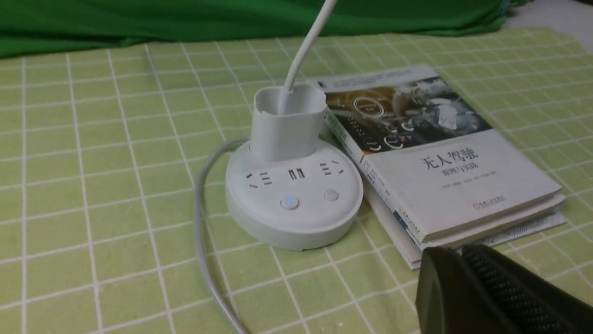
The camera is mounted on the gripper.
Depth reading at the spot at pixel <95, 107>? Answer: 0.465 metres
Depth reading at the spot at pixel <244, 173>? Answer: 0.391 metres
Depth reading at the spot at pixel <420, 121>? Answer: 0.495 metres
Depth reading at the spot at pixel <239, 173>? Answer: 0.390 metres
